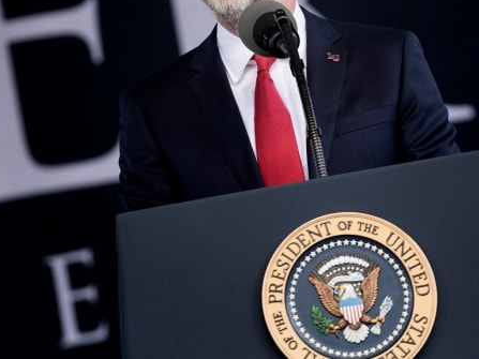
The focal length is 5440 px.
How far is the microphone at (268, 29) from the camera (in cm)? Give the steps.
Opposite edges: (237, 29), (297, 29)
True span across the line of sight ≈ 9.9 cm
Span in pixels = 297 - 237 = 60 px
Distance from the camera = focal length × true span / span in pixels = 5440 × 9.9 / 60 = 897.6 cm
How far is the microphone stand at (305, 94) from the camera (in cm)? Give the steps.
Opposite edges: (282, 11), (324, 177)
True span across the line of sight ≈ 28.2 cm
Span in pixels = √((324 - 282)² + (177 - 11)²) = 171 px
Distance from the camera = focal length × true span / span in pixels = 5440 × 28.2 / 171 = 897.1 cm
